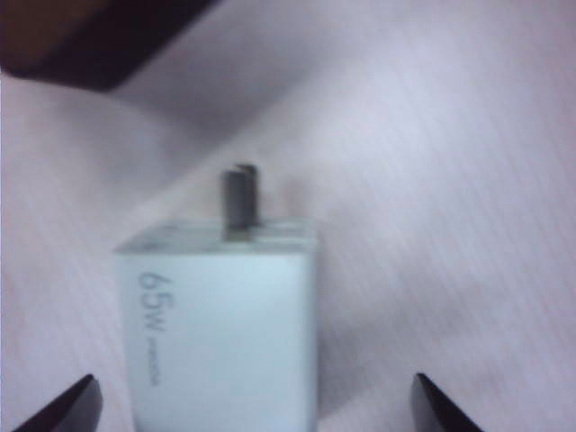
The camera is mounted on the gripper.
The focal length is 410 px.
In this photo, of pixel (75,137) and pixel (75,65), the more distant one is pixel (75,137).
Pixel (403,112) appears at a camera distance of one hundred nine millimetres.
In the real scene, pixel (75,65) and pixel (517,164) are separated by one hundred ten millimetres, point to point.
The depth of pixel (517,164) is one hundred ten millimetres.
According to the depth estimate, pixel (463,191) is one hundred twelve millimetres from the camera.
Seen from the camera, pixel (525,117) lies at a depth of one hundred seven millimetres.
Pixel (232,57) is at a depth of one hundred eight millimetres.
